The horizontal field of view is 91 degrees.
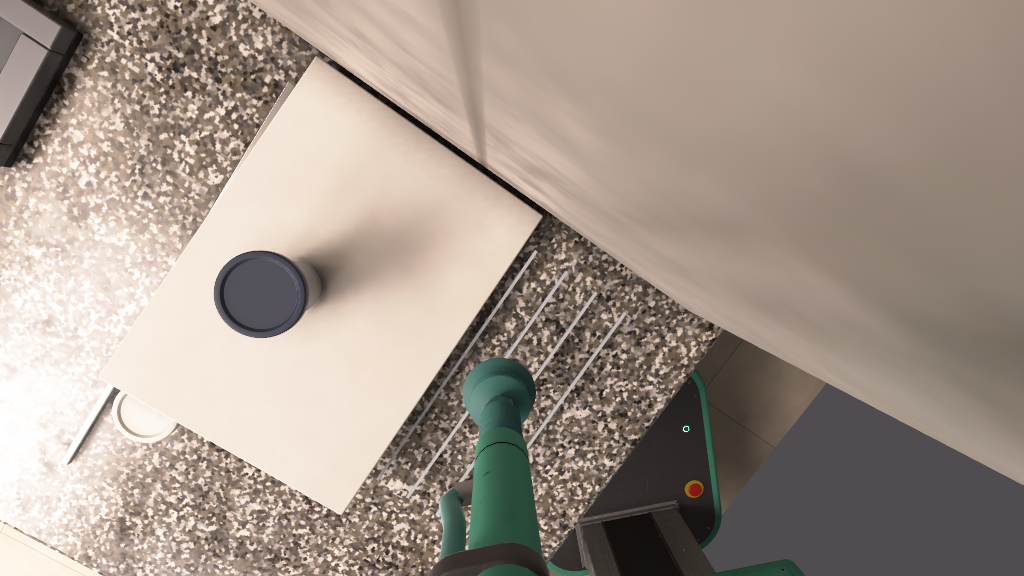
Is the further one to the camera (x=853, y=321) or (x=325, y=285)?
(x=325, y=285)

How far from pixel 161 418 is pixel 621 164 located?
0.527m

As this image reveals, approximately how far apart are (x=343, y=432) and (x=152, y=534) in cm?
27.6

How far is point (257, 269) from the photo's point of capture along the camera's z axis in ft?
1.280

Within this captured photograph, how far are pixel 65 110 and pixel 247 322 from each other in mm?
315

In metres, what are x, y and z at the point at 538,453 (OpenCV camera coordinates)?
(0.030, 0.185, 0.564)

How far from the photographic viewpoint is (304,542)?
1.866 ft

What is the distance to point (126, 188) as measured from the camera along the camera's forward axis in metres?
0.500

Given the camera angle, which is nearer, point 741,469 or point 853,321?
point 853,321

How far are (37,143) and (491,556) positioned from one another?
62.8 centimetres

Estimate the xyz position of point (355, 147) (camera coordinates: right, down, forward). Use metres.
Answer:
(-0.148, -0.133, 0.477)

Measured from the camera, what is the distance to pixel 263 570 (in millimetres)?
572

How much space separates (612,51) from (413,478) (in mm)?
559

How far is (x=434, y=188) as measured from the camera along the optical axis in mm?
488

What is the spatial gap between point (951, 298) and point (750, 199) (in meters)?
0.036

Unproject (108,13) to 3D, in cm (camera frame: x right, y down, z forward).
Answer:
(-38.0, -25.9, 47.5)

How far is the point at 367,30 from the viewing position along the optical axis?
20.4cm

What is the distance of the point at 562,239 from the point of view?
527mm

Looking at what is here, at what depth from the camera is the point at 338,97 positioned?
1.547 ft

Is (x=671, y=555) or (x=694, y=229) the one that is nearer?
(x=694, y=229)

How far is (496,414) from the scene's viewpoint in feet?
0.608

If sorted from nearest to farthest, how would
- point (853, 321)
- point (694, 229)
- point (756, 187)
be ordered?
1. point (756, 187)
2. point (853, 321)
3. point (694, 229)

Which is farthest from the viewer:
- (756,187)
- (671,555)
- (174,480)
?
(671,555)
